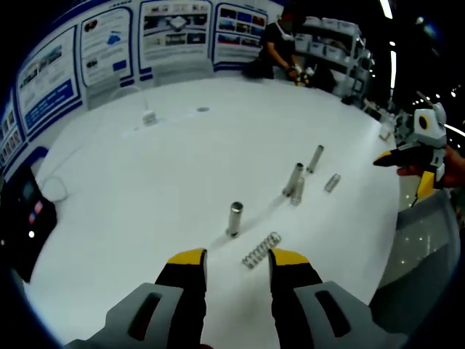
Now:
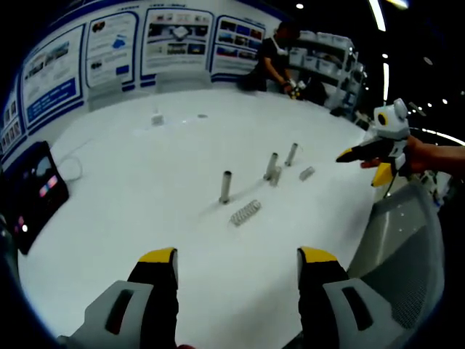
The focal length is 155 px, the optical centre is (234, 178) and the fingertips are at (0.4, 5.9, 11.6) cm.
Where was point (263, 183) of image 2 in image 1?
[282, 201]
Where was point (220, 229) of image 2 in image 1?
[231, 273]
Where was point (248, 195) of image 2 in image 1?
[264, 220]
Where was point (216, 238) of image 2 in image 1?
[225, 285]
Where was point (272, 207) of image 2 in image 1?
[296, 233]
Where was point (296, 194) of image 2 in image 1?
[322, 212]
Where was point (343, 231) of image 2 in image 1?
[372, 257]
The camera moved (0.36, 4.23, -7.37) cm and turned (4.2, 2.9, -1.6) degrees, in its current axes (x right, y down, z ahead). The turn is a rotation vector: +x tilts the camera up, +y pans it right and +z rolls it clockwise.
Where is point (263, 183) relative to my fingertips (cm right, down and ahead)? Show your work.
In image 1: (282, 201)
Lens distortion: small
Without the rotation = (282, 201) rotated by (-4.2, -2.9, 1.6) degrees = (273, 214)
Shift in y = 214 - 183 = 31 px
Pixels from centre = 214 - 178 = 36 px
Depth = (focal length · move down - pixels from centre · move ahead) / shift = (155 · 4.23 - 36 · (-7.37)) / 31 = (655.65 - (-265.32)) / 31 = 920.97 / 31 = 29.7 cm
Right of the camera = (x - centre x) · depth / focal length = (263 - 234) · 29.7 / 155 = 5.6 cm
Down from the camera = (y - centre y) · depth / focal length = (183 - 178) · 29.7 / 155 = 1.0 cm
From the fingertips = (right, down, depth) - fingertips = (5.6, 1.0, 29.7) - (0.4, 5.9, 11.6) = (5.2, -4.9, 18.1) cm
Would closing now pinch that exact spot? no
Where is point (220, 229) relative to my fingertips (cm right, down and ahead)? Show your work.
In image 1: (231, 273)
Lens distortion: too large to triangulate
Depth ≈ 20.7 cm
Right of the camera ≈ -2.0 cm
Down from the camera ≈ 7.1 cm
From the fingertips = (right, down, depth) - fingertips = (-2.0, 7.1, 20.7) - (0.4, 5.9, 11.6) = (-2.4, 1.2, 9.1) cm
Would closing now pinch that exact spot? no
